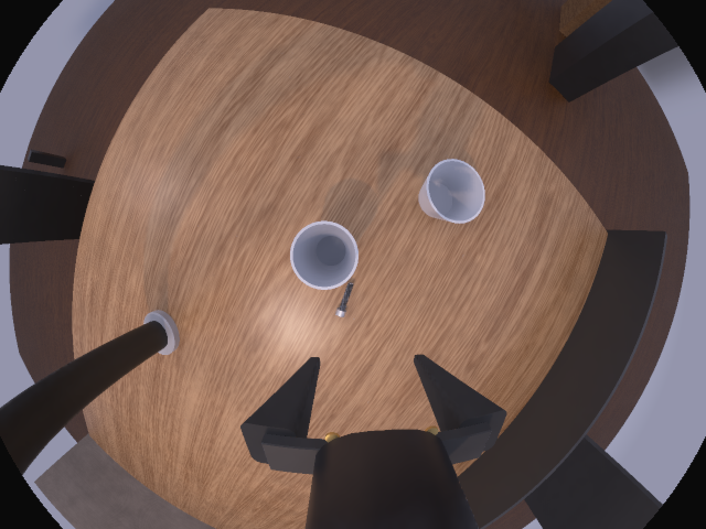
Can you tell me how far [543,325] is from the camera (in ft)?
1.280

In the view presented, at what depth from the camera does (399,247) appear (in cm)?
36.7

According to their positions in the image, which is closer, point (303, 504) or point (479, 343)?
point (479, 343)

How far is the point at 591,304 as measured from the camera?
36.7 cm

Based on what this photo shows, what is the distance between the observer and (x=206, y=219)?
35.5 cm

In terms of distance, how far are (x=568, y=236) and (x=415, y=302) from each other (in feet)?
1.236

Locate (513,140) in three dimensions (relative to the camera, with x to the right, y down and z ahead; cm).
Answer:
(30.4, -23.5, 35.1)

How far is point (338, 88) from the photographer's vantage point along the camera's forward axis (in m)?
0.337

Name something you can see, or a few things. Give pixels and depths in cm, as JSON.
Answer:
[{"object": "cup", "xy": [323, 254], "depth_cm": 36.2}, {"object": "bolt", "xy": [344, 301], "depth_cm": 36.2}]

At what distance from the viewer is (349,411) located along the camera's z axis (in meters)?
0.396

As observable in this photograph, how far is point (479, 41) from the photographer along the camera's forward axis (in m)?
0.861

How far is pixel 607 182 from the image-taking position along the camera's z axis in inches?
37.79

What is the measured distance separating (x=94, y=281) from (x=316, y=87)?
0.671m

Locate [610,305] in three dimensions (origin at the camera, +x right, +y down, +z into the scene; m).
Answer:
(0.560, 0.090, 0.312)

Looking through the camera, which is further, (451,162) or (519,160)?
(519,160)

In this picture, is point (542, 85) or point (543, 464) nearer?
point (543, 464)

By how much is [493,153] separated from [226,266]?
1.637ft

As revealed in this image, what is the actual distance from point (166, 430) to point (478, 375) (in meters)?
0.769
